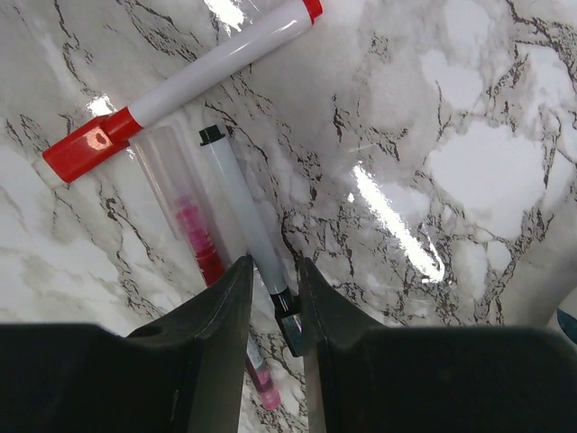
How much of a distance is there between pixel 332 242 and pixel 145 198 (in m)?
0.078

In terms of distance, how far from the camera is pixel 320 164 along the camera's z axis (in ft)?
0.452

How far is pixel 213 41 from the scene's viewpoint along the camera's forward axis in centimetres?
11.9

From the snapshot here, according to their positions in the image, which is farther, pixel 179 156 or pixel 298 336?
pixel 298 336

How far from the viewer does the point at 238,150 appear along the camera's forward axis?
0.438ft

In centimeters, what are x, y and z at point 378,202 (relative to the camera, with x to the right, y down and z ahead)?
(3.6, -0.8, 14.5)

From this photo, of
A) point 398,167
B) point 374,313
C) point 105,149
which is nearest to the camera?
point 105,149

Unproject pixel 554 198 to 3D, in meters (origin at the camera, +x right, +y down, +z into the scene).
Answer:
(0.113, -0.010, 0.150)

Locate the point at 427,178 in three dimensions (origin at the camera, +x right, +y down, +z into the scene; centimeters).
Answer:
(5.5, -1.7, 14.3)

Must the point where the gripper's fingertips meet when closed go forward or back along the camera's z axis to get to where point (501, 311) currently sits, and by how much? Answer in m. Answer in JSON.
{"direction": "forward", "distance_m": 0.022}

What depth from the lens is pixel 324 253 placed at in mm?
152

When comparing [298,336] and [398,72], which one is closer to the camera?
[398,72]

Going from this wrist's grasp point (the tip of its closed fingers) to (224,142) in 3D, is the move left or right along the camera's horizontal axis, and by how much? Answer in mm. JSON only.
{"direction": "left", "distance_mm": 18}

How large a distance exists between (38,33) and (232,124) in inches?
2.70

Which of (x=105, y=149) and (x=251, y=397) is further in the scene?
(x=251, y=397)

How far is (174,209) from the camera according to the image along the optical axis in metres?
0.140

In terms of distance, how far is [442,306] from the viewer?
0.167m

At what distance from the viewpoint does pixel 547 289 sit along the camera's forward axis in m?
0.167

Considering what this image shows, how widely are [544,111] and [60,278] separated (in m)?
0.208

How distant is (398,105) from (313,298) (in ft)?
0.262

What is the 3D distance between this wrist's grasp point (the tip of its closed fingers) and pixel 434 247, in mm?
70

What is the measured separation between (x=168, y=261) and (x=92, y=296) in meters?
0.039

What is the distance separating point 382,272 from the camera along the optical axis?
0.519 ft

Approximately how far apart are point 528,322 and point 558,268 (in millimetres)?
31

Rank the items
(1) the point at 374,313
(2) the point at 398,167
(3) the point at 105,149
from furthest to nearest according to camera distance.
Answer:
(1) the point at 374,313, (2) the point at 398,167, (3) the point at 105,149

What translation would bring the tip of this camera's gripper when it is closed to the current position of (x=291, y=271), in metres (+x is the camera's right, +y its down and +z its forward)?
(0.007, 0.004, 0.006)

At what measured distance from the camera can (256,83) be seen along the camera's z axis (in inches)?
4.93
